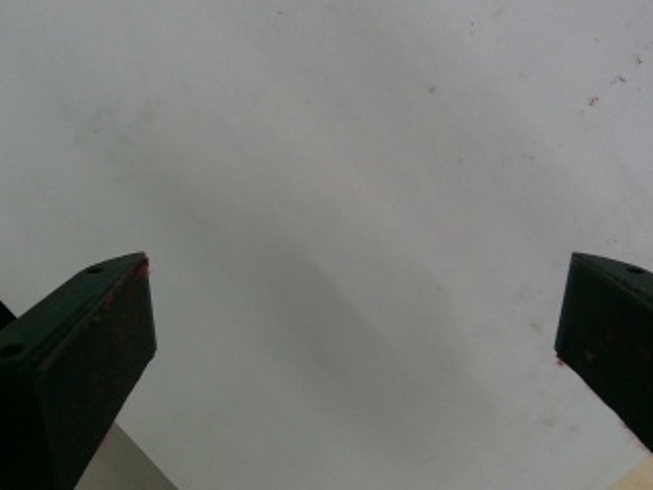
What distance is there between the spot at pixel 615,62 and the spot at pixel 358,382, in cm?
Answer: 14.1 centimetres
How far does the spot at pixel 98,145 lie from the point of view of this shot, in cm?
Answer: 15.5 centimetres
How far apart are the spot at pixel 262,452 and the spot at pixel 407,417 in real space, point to point, in cm?
Answer: 5.6 centimetres
